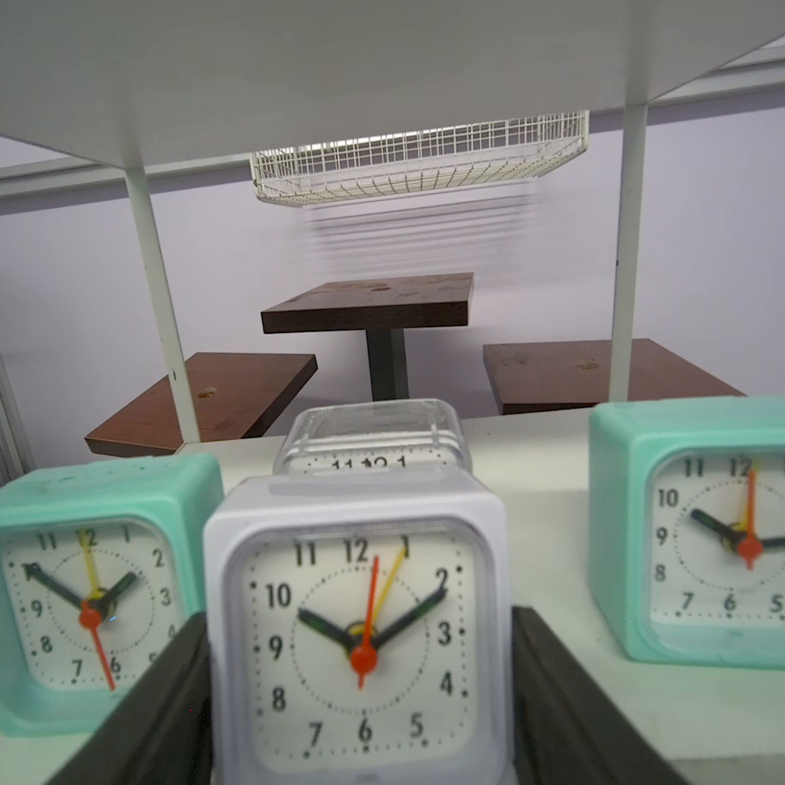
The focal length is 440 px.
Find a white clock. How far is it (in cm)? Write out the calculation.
Location: (360, 598)
Opposite edges: (209, 631), (510, 625)
Span in the image = sqrt((510 - 209)**2 + (631 - 625)**2) = 301 px
True span ~ 5.7 cm
Distance from the camera = focal length * true span / span in the image = 440 * 5.7 / 301 = 8.3 cm
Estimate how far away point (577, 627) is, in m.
0.133
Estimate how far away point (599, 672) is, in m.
0.119
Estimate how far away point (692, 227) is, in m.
0.479
